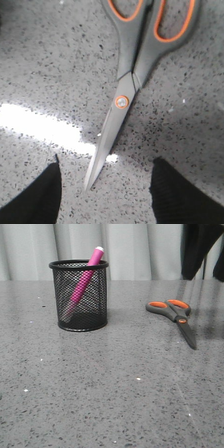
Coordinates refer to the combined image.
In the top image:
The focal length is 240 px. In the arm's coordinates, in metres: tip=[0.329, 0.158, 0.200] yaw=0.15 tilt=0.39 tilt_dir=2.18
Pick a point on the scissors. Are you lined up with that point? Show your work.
Scissors: pixel (121, 98)
Spot straight below the gripper: (126, 148)
Gap right in the image ≈ -0.003 m
Gap up in the image ≈ 0.042 m
Image right, in the arm's axes = (cos(yaw), sin(yaw)) = (cos(0.15), sin(0.15)) = (0.989, 0.149)
Image up, in the arm's axes = (-sin(yaw), cos(yaw)) = (-0.149, 0.989)
Move = gap right × image right + gap up × image up = -0.003 × (0.989, 0.149) + 0.042 × (-0.149, 0.989) = (-0.009, 0.041) m
Target = tip + move = (0.329, 0.158) + (-0.009, 0.041) = (0.320, 0.199) m
Length of the move = √((-0.009)² + 0.041²) = 0.042 m
Lined up (within 0.02 m)? 0.042 ≥ 0.02, so no
